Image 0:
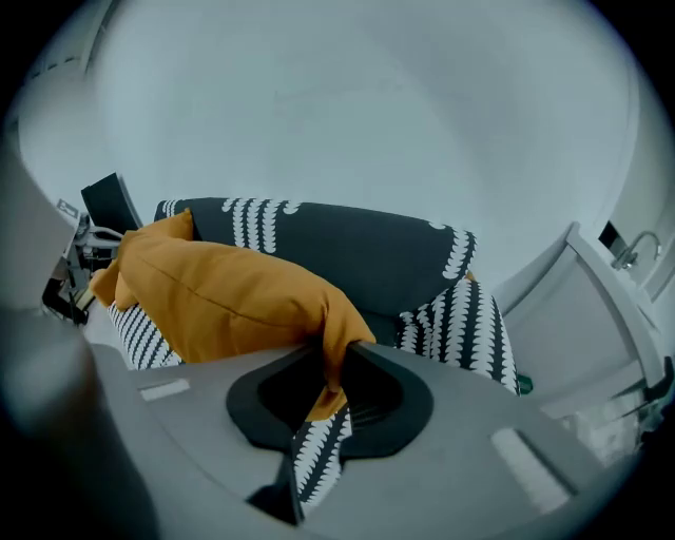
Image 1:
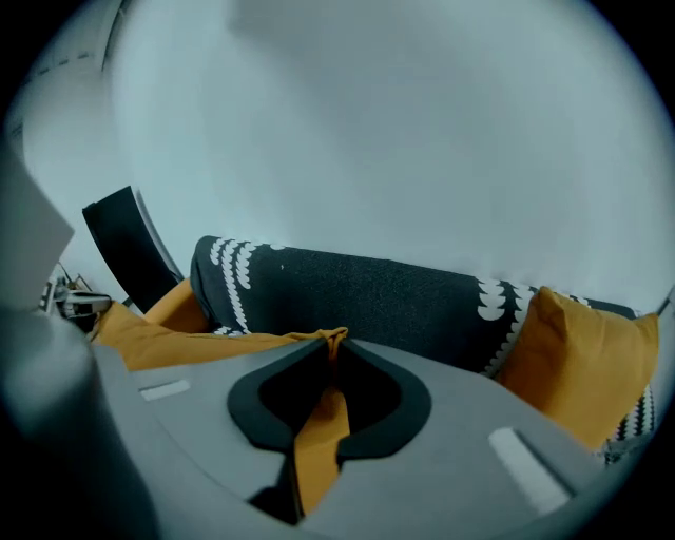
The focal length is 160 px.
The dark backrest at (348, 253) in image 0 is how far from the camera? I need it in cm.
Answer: 40.9 cm.
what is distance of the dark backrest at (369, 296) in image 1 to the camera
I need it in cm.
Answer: 24.0 cm.
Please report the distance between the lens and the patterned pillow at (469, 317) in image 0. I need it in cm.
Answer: 27.1 cm.
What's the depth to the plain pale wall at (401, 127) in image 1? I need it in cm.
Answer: 14.5 cm.
